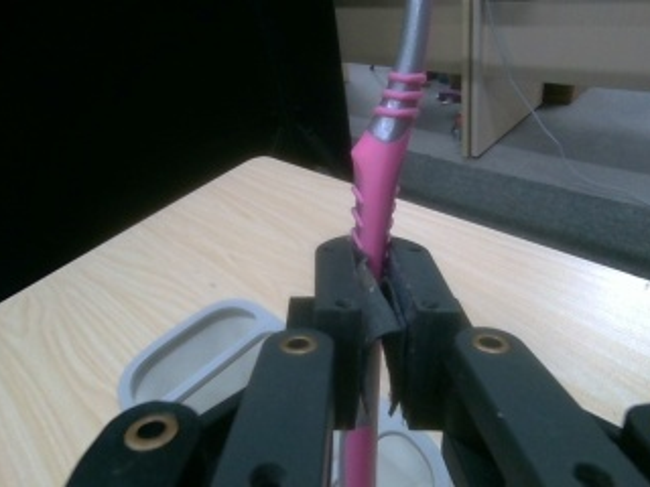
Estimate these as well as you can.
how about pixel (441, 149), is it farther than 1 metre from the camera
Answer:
yes
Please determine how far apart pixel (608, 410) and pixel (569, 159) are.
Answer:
Roughly 1.65 metres.
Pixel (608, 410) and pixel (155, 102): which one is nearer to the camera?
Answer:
Pixel (608, 410), it seems.
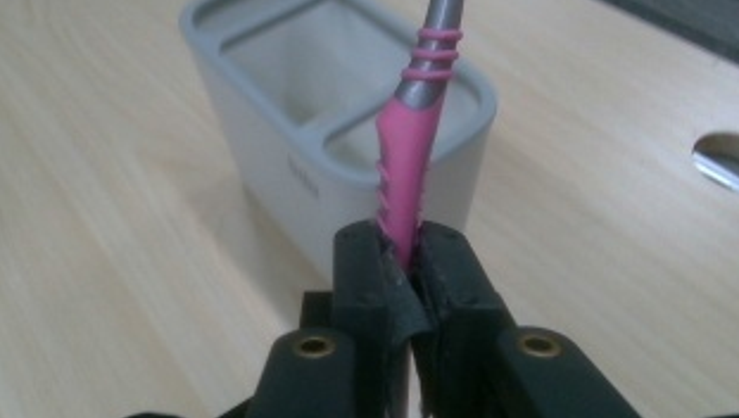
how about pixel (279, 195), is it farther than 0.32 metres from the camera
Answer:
no
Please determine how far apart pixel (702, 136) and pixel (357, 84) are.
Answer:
Roughly 0.23 metres.
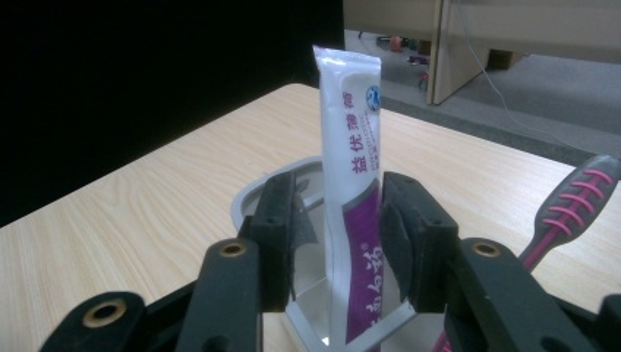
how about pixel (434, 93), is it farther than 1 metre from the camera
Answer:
yes
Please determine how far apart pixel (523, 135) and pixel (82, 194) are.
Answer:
Roughly 1.64 metres.
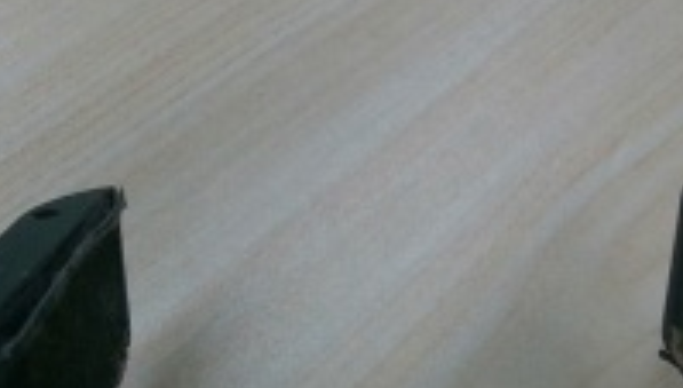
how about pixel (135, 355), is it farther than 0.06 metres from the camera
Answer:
yes
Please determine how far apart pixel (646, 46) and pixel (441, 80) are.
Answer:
Roughly 0.04 metres.
